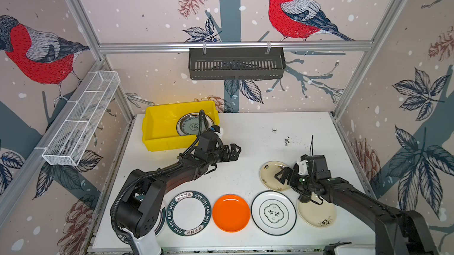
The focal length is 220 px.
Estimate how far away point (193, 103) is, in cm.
121.4
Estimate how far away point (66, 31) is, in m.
0.80
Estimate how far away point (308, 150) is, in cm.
108.4
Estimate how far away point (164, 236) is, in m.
0.83
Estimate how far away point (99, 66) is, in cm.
95.9
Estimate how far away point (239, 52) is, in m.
0.97
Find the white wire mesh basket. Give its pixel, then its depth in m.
(86, 108), 0.838 m
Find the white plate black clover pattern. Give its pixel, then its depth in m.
(273, 213), 0.873 m
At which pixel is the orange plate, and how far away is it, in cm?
(231, 212), 87.5 cm
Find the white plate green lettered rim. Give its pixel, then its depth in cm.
(188, 213), 87.7 cm
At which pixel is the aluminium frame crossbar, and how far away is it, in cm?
(106, 48), 95.9 cm
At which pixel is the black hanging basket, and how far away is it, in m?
(203, 65), 0.968 m
